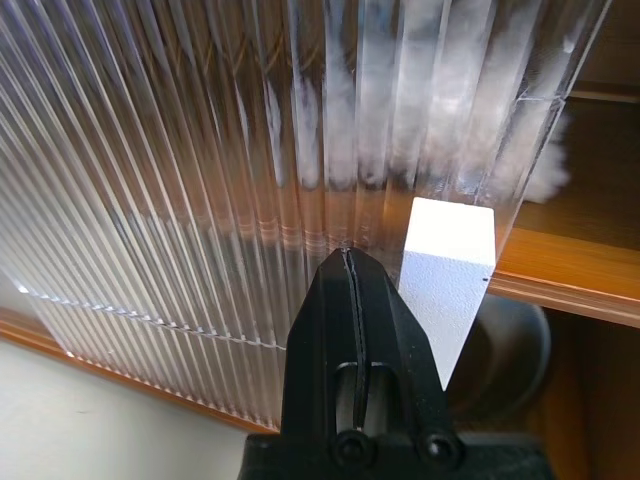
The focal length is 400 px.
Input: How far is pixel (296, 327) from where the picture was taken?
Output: 0.082 meters
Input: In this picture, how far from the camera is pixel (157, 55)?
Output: 0.114 meters
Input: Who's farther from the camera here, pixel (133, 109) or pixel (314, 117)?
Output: Pixel (133, 109)
